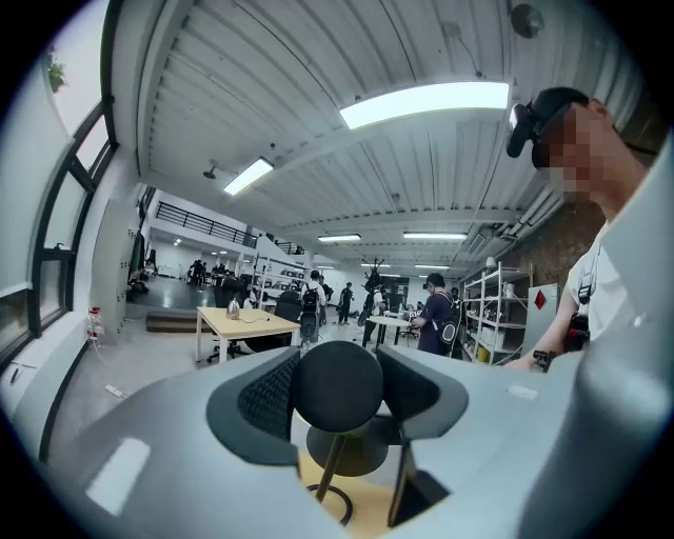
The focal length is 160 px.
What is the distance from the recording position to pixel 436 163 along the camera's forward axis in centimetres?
150.0

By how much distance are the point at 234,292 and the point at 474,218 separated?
4010 mm

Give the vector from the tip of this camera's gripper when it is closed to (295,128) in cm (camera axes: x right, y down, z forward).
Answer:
(-44.0, -156.0, 124.3)

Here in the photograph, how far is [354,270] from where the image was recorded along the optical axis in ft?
17.616

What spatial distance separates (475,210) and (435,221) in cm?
71.4

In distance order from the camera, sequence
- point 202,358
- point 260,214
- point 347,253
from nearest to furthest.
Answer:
point 202,358, point 260,214, point 347,253

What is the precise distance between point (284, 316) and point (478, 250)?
13.885 feet

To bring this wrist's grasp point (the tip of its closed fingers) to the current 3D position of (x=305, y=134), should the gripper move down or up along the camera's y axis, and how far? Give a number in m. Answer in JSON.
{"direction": "up", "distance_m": 1.537}

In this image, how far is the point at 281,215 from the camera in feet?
11.884

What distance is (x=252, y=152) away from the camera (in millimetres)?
1683

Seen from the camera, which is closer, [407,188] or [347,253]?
[407,188]

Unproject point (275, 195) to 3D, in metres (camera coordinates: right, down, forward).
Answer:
(-1.148, -1.405, 2.768)

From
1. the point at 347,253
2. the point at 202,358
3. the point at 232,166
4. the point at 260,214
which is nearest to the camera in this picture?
the point at 202,358

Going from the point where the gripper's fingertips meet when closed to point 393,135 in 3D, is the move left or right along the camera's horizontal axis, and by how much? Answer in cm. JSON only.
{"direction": "right", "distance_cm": 58.4}

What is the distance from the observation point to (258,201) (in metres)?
3.027

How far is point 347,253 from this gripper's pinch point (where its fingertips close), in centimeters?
480.5

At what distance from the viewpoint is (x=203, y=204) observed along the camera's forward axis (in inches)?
107.54

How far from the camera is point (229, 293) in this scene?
2066mm

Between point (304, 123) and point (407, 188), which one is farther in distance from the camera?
point (407, 188)

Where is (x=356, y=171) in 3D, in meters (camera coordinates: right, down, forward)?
(0.283, -1.329, 1.949)

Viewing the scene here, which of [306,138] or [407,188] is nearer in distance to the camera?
[306,138]

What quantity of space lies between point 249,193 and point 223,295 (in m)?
1.981

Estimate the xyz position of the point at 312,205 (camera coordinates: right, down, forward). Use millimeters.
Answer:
(-474, -1280, 3077)

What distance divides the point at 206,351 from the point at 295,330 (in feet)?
4.978

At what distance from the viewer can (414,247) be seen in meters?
4.285

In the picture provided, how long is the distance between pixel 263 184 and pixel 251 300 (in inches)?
104.20

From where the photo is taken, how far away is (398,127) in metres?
1.083
